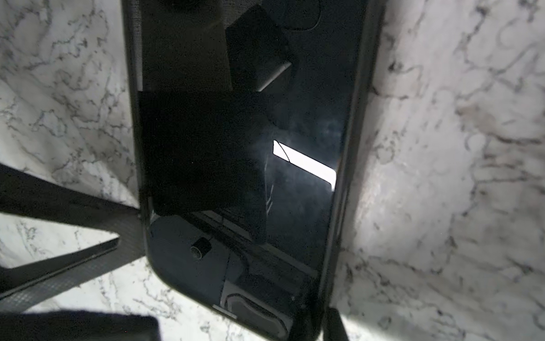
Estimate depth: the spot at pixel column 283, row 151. around 8.9 centimetres
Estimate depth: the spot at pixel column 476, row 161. around 6.7 centimetres
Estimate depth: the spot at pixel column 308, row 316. around 9.1 centimetres
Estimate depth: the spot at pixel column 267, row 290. around 10.7 centimetres
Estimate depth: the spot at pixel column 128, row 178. around 13.8 centimetres
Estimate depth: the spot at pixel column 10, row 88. around 16.1 centimetres
